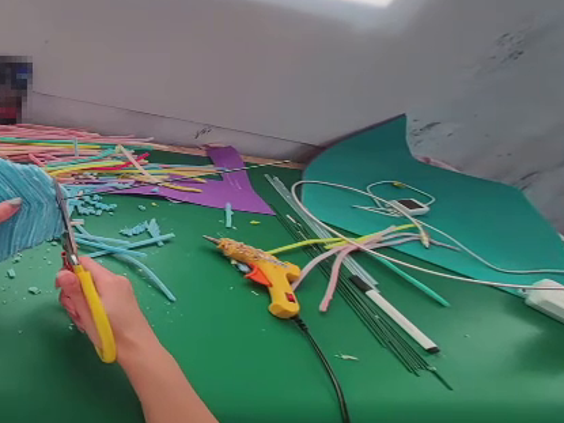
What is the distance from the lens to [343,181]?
1083mm

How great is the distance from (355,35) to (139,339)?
78.2 centimetres

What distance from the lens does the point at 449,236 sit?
103.8 cm

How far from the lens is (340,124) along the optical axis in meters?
1.080

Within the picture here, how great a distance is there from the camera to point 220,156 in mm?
903

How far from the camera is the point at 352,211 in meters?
0.962

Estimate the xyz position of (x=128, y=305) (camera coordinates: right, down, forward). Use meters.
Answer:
(-0.116, 0.112, 0.382)

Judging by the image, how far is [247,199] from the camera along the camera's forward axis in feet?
2.714

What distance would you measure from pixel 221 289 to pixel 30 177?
1.086 feet

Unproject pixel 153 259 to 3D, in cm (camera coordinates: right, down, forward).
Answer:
(-13.9, 8.5, 56.3)

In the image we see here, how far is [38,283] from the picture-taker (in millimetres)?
432

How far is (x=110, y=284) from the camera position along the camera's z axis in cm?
37.9

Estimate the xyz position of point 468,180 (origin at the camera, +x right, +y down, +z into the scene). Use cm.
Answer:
(35.3, -10.4, 128.9)

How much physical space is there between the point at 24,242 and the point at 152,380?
0.171 meters

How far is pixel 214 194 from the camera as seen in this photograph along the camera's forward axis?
782 mm
